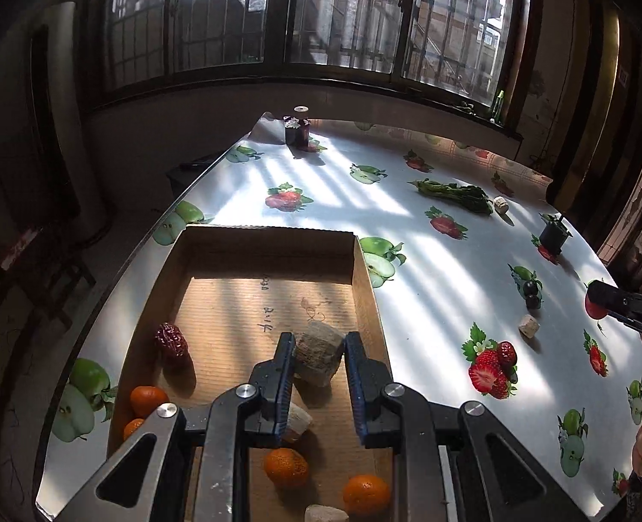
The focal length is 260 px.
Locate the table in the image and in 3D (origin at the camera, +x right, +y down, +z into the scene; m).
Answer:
[429, 283], at (0.132, 0.026, 0.302)

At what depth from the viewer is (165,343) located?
7.25 inches

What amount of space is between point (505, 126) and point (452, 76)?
38.4 cm

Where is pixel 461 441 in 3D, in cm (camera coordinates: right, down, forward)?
(4.3, 5.4, 5.7)

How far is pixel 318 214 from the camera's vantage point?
379 millimetres

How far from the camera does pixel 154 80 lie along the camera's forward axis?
1.04 meters

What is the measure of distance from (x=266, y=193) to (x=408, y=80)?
3.780 ft

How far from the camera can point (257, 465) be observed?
14.7 cm

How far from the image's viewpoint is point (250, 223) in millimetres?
353

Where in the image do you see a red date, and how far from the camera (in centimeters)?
(172, 340), 18.9 centimeters

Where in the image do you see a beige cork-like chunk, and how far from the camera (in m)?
[318, 354], 0.108 m

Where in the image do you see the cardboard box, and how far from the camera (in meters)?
(365,291), 0.249 meters

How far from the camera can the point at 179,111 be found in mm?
1119

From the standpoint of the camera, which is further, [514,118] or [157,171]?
[157,171]

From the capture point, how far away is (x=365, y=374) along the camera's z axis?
0.09 meters

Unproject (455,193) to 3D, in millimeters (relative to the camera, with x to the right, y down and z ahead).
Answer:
(264, -135, 459)

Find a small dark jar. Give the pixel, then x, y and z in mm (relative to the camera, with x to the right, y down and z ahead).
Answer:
(297,130), at (-54, -299, 552)

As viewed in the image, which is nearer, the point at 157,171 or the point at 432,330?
the point at 432,330

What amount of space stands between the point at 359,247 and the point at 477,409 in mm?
228

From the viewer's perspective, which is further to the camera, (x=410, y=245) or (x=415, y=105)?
(x=415, y=105)

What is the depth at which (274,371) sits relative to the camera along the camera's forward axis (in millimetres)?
88

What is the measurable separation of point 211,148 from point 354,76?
33.59 inches
